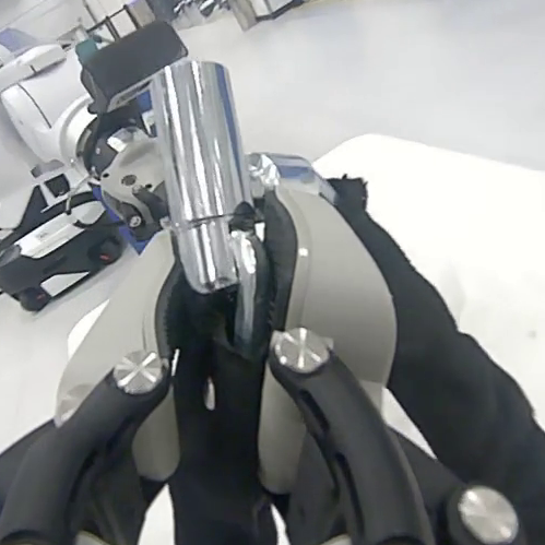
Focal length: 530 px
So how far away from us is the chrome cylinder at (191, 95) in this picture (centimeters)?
Roughly 11.6 cm from the viewpoint.
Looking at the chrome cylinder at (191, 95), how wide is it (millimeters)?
17 mm wide.
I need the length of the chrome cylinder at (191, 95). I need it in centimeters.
around 5.2 cm
